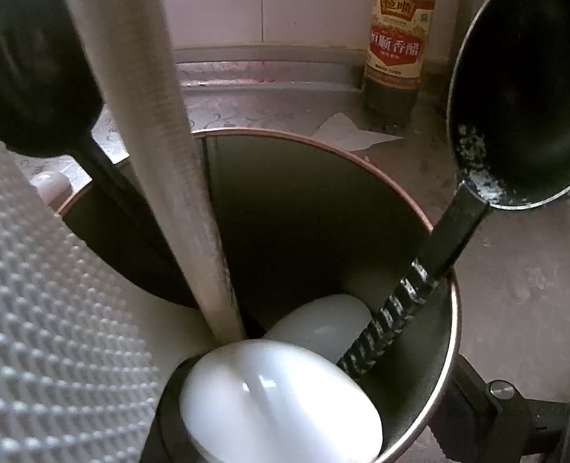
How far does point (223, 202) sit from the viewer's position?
110mm

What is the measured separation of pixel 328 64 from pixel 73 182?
30.6cm

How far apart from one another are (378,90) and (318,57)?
3.37 inches

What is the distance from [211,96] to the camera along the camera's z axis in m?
0.383

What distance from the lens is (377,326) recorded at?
0.278 feet

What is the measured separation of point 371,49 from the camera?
1.095 feet

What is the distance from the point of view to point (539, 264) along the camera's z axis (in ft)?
0.817

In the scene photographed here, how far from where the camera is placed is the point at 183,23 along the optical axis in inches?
13.69

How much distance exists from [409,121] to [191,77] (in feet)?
0.838

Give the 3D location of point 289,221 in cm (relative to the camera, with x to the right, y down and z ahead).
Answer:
(0.1, -0.3, 11.4)

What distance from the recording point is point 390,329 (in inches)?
3.23

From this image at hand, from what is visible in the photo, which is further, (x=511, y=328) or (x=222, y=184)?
(x=511, y=328)

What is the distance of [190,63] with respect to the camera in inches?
14.86

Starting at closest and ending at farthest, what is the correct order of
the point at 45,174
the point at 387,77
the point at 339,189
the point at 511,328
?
the point at 339,189
the point at 511,328
the point at 45,174
the point at 387,77

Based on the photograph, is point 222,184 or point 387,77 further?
point 387,77

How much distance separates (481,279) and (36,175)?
1.271ft

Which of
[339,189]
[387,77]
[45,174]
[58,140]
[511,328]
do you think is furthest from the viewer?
[387,77]

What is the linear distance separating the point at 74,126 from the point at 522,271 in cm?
30.1

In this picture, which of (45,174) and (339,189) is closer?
(339,189)

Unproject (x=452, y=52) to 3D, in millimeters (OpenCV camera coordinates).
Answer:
(205, -202, 357)

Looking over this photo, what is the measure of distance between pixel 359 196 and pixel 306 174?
0.65 inches

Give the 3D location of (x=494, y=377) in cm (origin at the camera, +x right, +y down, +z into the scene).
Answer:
(13.4, 9.3, 18.8)

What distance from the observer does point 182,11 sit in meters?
0.336
